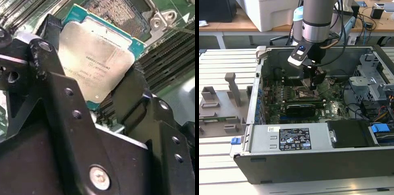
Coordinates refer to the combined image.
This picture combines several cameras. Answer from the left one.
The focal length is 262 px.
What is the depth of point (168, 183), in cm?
7.4
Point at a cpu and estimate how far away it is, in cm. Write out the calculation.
Pixel: (98, 63)
Edges: (61, 30), (121, 79)
Apparent size = sqrt((121 - 61)^2 + (79 - 30)^2) = 77 px
Actual size ≈ 4.4 cm
Distance = focal length * actual size / apparent size = 262 * 4.4 / 77 = 15.0 cm
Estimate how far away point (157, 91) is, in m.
0.242
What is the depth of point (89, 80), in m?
0.146
